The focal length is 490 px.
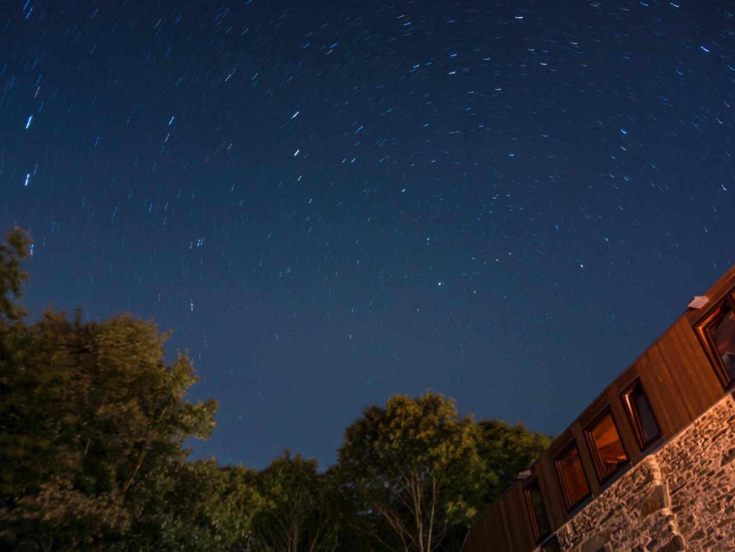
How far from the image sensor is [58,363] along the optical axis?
13083 mm

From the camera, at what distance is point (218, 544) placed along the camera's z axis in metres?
15.5

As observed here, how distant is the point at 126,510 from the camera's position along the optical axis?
1265cm

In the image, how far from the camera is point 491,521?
683 inches

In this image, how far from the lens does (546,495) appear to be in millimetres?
14003

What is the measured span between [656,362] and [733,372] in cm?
165

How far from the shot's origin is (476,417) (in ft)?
82.7

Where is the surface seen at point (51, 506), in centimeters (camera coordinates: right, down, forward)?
(-734, 534, 1129)

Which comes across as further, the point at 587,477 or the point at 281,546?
the point at 281,546

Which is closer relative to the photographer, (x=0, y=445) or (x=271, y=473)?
(x=0, y=445)

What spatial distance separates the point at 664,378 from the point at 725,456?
198 cm

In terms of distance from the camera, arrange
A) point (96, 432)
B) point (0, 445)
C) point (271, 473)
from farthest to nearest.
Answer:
point (271, 473) → point (96, 432) → point (0, 445)

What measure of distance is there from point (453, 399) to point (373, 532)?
7.92m

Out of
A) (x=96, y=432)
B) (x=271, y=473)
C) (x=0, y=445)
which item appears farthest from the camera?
(x=271, y=473)

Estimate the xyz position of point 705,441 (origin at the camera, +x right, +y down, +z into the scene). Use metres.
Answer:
(6.19, 3.04, 9.22)

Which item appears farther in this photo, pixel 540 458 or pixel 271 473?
pixel 271 473

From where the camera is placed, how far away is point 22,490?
11.8 metres

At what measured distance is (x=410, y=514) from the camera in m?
23.8

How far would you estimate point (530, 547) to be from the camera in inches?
565

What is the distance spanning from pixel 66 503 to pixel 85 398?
279cm

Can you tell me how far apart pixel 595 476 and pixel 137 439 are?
12.1m

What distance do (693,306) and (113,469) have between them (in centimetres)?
1453

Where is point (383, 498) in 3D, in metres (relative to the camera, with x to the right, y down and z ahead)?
(0.73, 10.17, 22.66)
